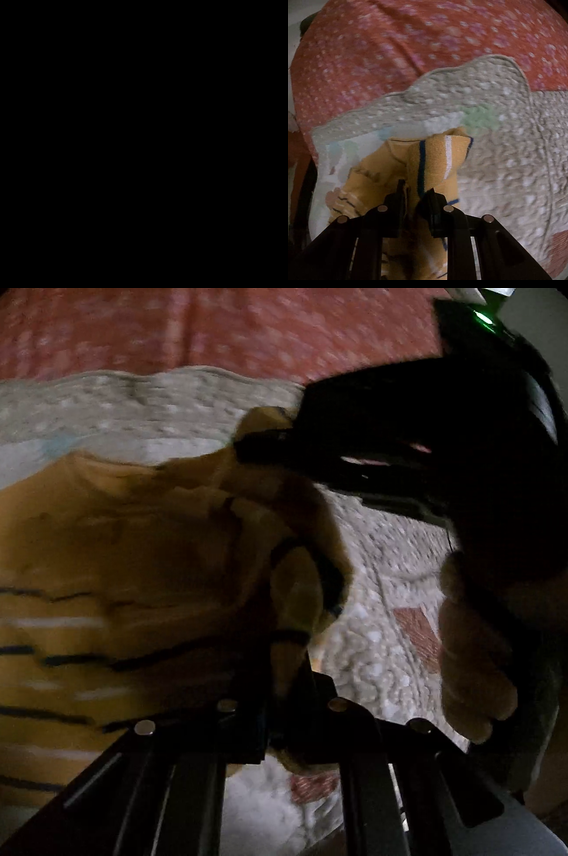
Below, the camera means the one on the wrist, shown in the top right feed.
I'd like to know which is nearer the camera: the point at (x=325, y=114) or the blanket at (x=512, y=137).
the blanket at (x=512, y=137)
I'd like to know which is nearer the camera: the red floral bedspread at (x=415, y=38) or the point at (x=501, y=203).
the point at (x=501, y=203)
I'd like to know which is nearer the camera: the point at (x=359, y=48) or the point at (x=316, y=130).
the point at (x=359, y=48)
